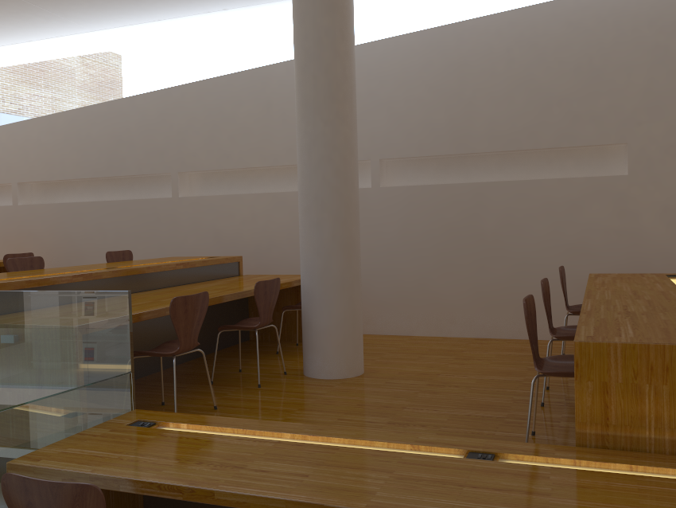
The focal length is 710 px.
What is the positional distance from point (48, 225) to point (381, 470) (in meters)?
6.67

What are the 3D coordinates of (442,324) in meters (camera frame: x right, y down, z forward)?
(0.95, 0.64, 6.44)

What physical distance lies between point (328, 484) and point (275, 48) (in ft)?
18.2

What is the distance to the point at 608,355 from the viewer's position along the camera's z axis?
252 cm

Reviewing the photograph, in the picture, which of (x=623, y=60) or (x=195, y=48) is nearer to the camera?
(x=623, y=60)

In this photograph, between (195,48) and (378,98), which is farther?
(195,48)

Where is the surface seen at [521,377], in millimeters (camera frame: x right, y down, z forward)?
(1212, 818, 4713)

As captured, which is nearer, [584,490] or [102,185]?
[584,490]

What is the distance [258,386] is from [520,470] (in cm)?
253

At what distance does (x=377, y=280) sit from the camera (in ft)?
21.8

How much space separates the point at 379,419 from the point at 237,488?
168cm

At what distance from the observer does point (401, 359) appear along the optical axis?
5.43 m

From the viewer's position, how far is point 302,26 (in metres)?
4.75

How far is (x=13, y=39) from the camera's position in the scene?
25.8ft

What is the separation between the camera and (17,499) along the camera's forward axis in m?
2.12

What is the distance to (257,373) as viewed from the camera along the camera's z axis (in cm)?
503

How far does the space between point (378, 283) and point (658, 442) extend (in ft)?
13.9

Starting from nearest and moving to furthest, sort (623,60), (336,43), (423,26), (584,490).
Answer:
(584,490)
(336,43)
(623,60)
(423,26)

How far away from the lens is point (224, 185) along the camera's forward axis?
24.3ft

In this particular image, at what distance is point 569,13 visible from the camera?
5.94 metres

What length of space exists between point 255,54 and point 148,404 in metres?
4.11

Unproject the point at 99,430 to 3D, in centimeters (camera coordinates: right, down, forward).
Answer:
(-98, 73, 289)

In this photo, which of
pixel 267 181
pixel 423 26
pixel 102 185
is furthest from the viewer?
pixel 102 185
